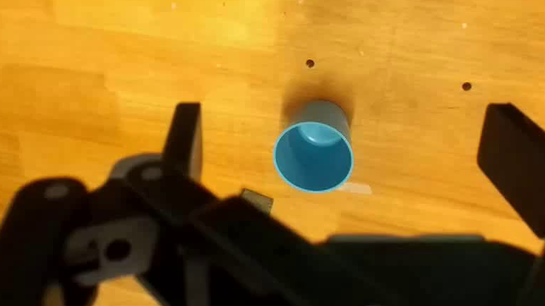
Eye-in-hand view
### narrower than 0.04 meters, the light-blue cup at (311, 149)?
No.

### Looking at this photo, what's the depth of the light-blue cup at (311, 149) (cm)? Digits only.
58.1

